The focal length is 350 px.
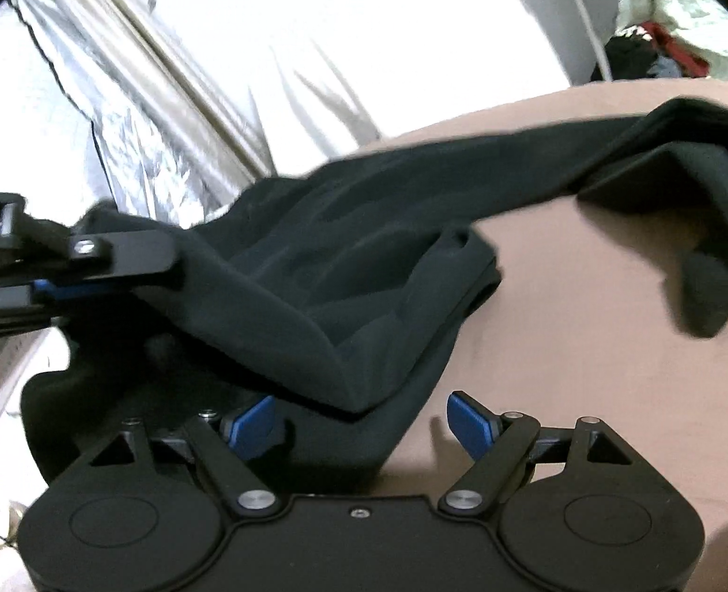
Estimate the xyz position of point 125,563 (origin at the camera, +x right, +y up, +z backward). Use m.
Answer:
(-0.035, -0.039, -0.031)

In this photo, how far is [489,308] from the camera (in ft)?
0.755

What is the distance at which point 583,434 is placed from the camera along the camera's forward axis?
0.245 ft

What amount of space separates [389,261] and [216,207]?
117.5cm

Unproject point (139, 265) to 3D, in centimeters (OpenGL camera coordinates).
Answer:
(-7.8, 1.2, -10.5)

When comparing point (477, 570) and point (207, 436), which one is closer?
point (477, 570)

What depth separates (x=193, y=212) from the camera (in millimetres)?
1202

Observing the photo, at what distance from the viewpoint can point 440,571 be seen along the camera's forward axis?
0.038 meters

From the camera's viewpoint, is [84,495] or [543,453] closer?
[84,495]

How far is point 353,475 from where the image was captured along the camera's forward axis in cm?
17.4

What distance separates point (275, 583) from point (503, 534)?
0.119 ft

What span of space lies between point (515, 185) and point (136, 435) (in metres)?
0.322

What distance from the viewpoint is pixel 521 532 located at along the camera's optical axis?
44mm

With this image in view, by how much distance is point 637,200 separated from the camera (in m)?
0.202

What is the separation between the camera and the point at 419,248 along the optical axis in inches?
10.30

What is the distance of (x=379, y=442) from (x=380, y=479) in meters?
0.022

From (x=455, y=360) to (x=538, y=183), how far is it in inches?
7.23

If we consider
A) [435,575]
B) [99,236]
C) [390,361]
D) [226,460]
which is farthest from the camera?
[390,361]

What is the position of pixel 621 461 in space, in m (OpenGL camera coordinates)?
(0.064, -0.039, -0.062)

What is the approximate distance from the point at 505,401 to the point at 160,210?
4.336ft

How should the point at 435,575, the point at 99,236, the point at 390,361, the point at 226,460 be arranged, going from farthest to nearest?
the point at 390,361
the point at 99,236
the point at 226,460
the point at 435,575

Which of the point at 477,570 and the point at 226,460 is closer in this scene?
the point at 477,570

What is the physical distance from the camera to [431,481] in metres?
0.165
